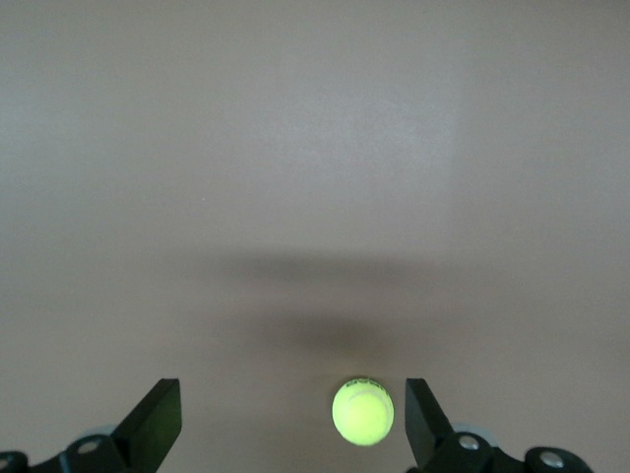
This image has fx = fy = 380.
* **tennis ball position in the image:** x=363, y=411
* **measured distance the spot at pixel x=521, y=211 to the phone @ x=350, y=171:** not in this picture
